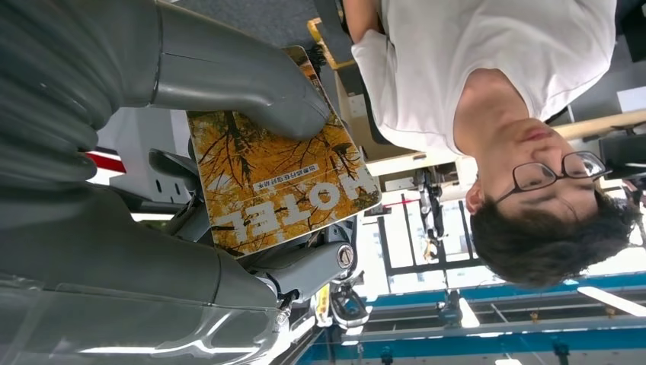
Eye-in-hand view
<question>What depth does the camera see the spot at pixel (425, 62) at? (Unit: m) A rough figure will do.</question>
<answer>approx. 0.65 m</answer>
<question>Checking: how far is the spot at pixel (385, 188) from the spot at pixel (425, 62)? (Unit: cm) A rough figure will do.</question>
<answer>approx. 414 cm</answer>
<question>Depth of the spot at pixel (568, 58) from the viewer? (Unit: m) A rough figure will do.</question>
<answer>approx. 0.58 m</answer>
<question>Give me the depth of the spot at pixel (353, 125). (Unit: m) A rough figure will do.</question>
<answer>approx. 2.74 m</answer>
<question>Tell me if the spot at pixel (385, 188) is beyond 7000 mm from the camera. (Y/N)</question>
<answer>N</answer>
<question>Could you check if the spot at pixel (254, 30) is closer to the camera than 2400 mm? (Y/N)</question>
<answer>Y</answer>
